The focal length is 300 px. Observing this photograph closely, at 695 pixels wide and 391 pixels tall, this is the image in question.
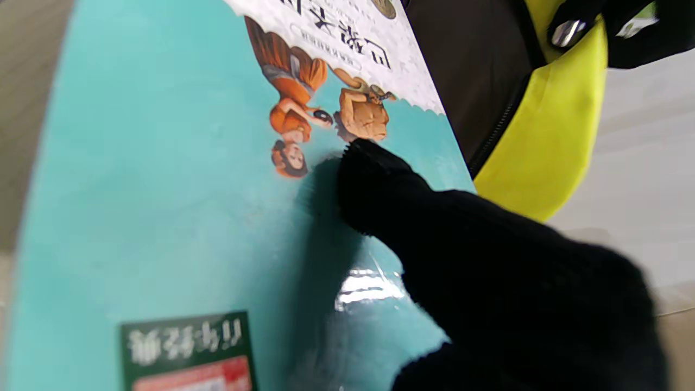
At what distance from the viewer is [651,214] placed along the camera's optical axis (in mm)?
436

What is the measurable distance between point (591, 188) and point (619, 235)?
98 mm

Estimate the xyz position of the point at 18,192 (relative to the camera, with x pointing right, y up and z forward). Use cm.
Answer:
(-13.7, 0.1, 12.6)

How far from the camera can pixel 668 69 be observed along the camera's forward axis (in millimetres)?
537

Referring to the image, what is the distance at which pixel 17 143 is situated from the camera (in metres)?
0.128

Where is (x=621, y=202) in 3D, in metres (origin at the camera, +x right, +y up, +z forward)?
(0.458, -0.012, 0.468)

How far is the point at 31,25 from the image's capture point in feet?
0.455

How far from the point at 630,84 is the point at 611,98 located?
0.040m

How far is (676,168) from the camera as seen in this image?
0.447m

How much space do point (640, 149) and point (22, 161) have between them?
0.751m

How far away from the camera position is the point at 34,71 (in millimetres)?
137

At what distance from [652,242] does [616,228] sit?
43 mm

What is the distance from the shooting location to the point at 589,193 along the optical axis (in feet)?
1.659

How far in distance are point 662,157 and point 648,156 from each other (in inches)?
0.67

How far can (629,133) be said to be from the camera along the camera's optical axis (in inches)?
20.43

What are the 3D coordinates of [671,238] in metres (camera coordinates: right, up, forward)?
(0.470, -0.061, 0.406)

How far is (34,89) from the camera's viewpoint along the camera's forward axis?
0.136 metres
